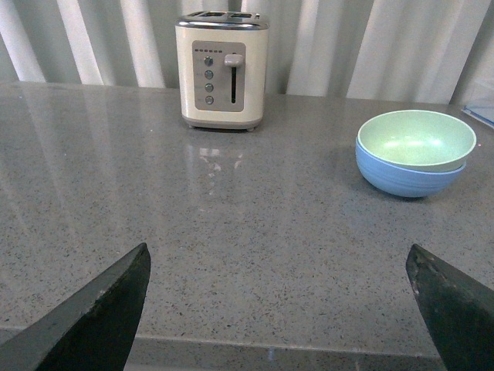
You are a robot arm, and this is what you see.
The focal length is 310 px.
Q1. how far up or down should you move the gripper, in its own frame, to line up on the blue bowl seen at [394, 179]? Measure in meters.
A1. 0.105 m down

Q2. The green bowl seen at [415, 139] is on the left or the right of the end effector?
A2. Right

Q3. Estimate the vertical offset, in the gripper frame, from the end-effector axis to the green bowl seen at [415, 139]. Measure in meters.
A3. 0.088 m down

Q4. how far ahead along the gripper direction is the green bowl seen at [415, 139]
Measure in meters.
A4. 0.340 m

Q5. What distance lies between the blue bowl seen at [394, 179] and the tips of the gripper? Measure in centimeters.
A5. 32.0 cm

